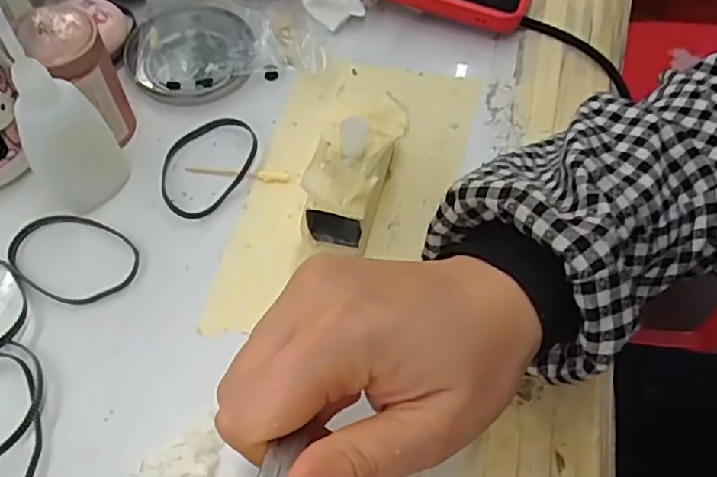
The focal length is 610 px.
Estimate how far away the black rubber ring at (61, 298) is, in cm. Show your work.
Edges: (6, 259), (140, 259)
Real span ~ 7.0 cm
Span in the image = 140 - 6 = 134 px
Distance = focal length * real span / span in the image = 610 * 7.0 / 134 = 31.9 cm
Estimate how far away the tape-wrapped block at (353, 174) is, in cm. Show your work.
Edges: (372, 96), (322, 244)
Real span ~ 8.2 cm
Span in the image = sqrt((372 - 322)**2 + (244 - 96)**2) = 156 px
Distance = focal length * real span / span in the image = 610 * 8.2 / 156 = 32.1 cm
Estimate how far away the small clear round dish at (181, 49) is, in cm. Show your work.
Edges: (123, 55), (255, 55)
Real span ~ 8.3 cm
Span in the image = 255 - 123 = 132 px
Distance = focal length * real span / span in the image = 610 * 8.3 / 132 = 38.4 cm
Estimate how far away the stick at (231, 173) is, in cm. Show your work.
Edges: (185, 170), (290, 179)
Real span ~ 6.0 cm
Span in the image = sqrt((290 - 185)**2 + (179 - 170)**2) = 105 px
Distance = focal length * real span / span in the image = 610 * 6.0 / 105 = 34.9 cm
